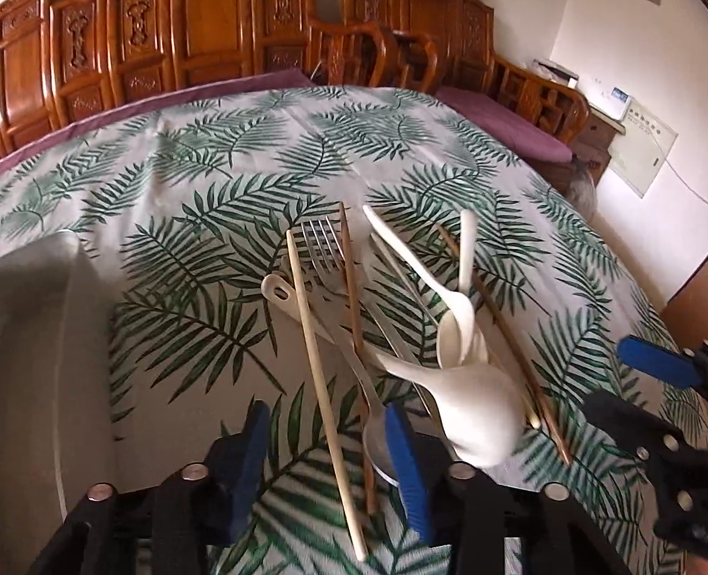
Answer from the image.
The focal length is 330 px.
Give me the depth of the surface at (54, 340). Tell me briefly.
It's roughly 14.5 centimetres from the lens.
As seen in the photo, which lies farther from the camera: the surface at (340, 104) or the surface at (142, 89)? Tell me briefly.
The surface at (142, 89) is further.
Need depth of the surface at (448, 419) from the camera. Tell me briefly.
It's 14.9 centimetres away.
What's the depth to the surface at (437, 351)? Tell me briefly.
Its depth is about 17.3 centimetres.
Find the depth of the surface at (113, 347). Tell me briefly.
I'd estimate 15.7 centimetres.
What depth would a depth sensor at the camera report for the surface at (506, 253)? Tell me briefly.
Maybe 26.8 centimetres.
